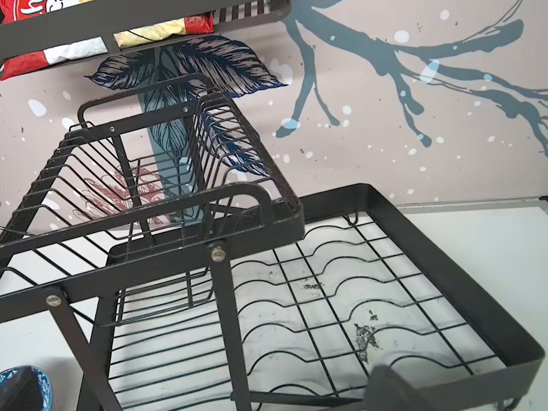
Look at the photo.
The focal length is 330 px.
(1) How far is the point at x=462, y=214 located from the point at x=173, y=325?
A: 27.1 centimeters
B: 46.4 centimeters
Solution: B: 46.4 centimeters
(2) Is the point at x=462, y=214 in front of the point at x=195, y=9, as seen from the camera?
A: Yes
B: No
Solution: B: No
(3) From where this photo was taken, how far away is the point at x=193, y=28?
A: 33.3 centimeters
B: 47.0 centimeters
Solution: A: 33.3 centimeters
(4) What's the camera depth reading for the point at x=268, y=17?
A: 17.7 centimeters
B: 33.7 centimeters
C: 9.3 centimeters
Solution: B: 33.7 centimeters
